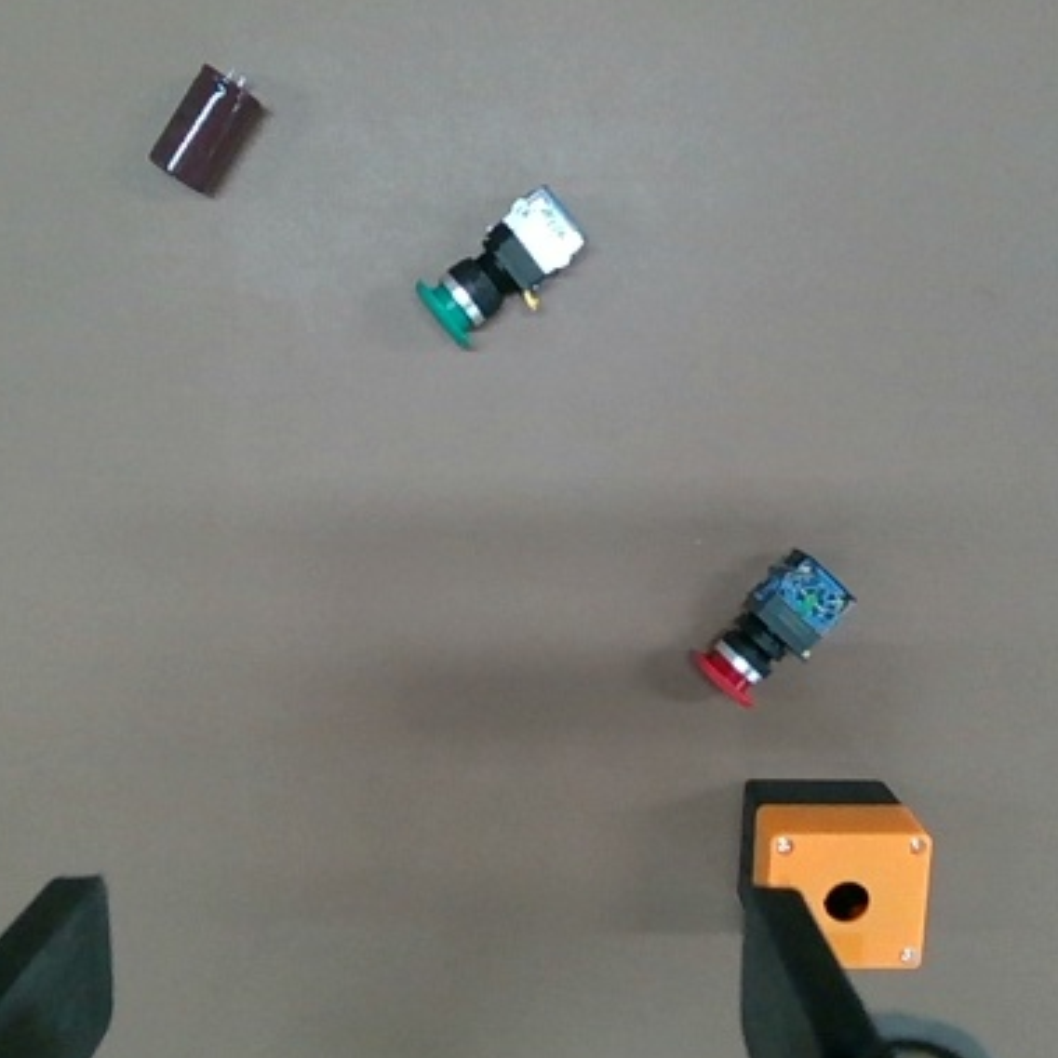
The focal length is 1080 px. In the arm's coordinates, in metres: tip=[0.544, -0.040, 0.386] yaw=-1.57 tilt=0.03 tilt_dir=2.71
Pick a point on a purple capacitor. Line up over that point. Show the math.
Purple capacitor: pixel (216, 118)
Where the gripper would land: (488, 520)
Offset right in the picture: about -0.121 m
Offset up in the picture: about 0.192 m
Picture right, in the arm's axes = (cos(yaw), sin(yaw)) = (cos(-1.57), sin(-1.57)) = (0.001, -1.000)
Picture up, in the arm's axes = (-sin(yaw), cos(yaw)) = (1.000, 0.001)
Move = offset right * picture right + offset up * picture up = -0.121 * (0.001, -1.000) + 0.192 * (1.000, 0.001) = (0.192, 0.121) m
Target = tip + move = (0.544, -0.040) + (0.192, 0.121) = (0.736, 0.081) m
Distance to move = sqrt(0.192^2 + 0.121^2) = 0.227 m
Already lined up (within 0.02 m)? 0.227 >= 0.02, so no
